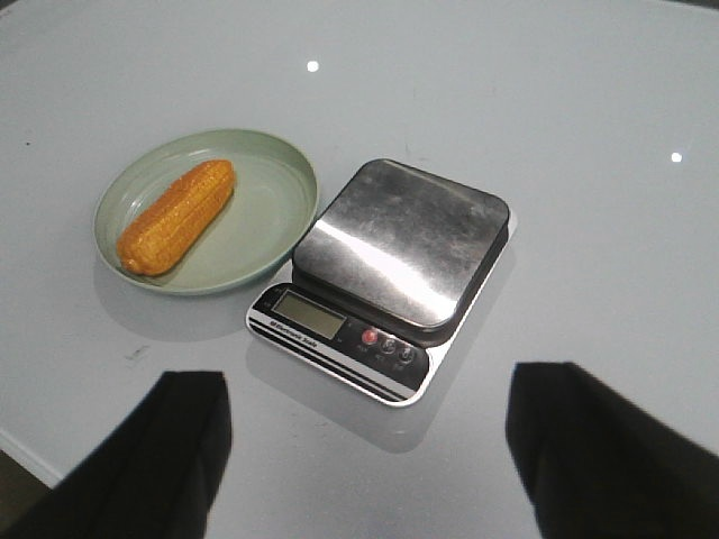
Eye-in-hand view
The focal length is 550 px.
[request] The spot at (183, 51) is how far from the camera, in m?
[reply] I'd say 0.707 m.
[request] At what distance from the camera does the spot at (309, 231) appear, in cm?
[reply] It's about 44.2 cm away.
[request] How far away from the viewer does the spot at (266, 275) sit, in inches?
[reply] Estimated at 18.1 in.
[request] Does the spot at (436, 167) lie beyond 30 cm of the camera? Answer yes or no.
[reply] yes
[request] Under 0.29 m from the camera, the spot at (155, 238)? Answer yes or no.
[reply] no
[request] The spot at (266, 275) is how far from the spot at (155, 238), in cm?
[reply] About 9.3 cm, straight-line.
